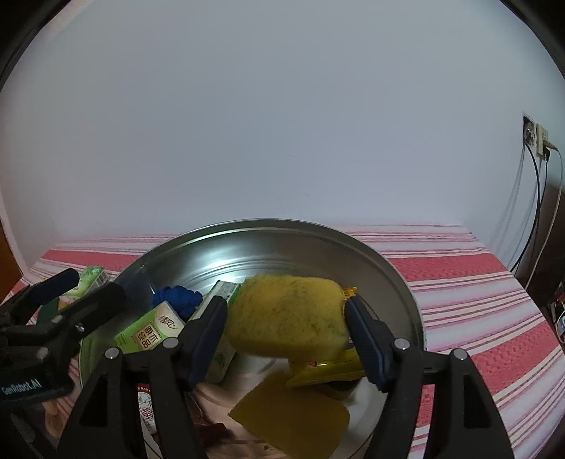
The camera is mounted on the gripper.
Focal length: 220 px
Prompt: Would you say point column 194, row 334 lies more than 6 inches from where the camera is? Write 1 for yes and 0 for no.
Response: 0

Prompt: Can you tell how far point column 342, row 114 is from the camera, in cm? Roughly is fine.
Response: 27 centimeters.

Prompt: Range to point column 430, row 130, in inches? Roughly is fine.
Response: 11 inches.

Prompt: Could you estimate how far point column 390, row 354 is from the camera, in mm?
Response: 67 millimeters.

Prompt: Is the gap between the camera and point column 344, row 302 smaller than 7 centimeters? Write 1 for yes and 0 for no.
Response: 0

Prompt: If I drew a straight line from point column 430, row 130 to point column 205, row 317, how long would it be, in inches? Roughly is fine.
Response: 16 inches.

